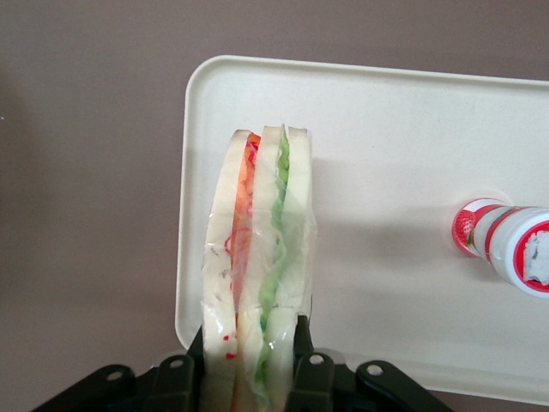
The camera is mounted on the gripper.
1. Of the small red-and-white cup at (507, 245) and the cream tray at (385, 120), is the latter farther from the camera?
yep
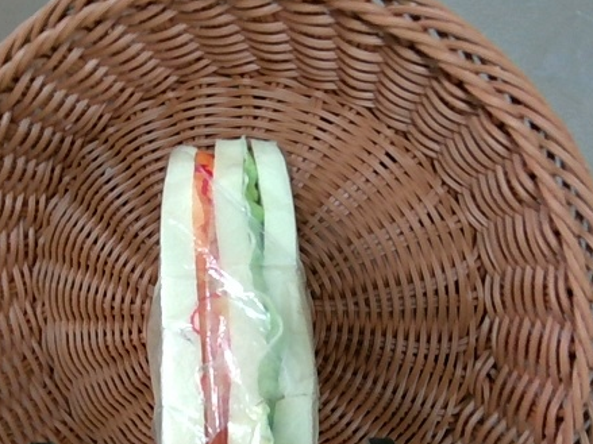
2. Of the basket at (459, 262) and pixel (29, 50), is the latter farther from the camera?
nope
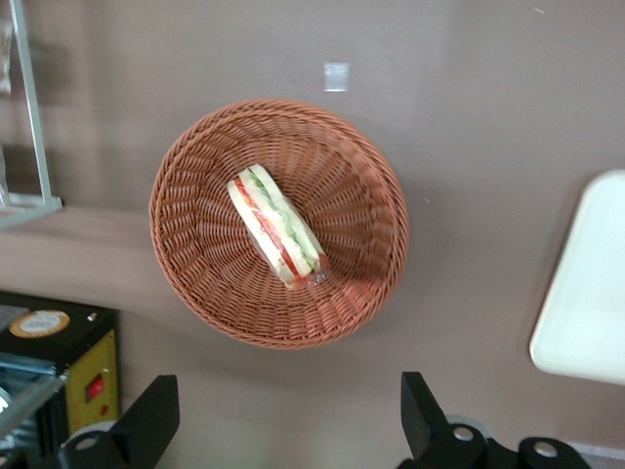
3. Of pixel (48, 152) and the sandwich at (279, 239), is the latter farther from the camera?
nope
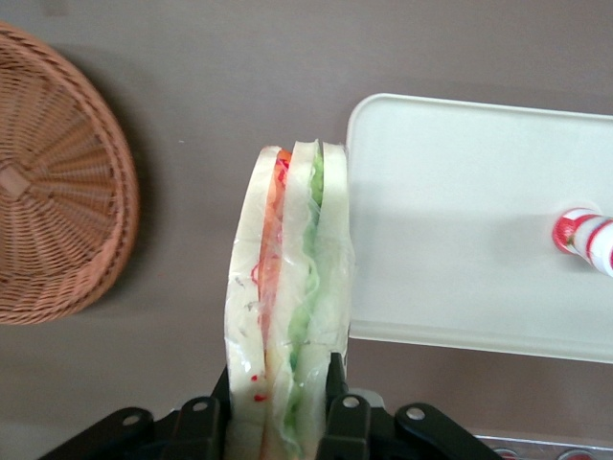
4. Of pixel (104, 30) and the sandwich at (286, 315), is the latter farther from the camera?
nope
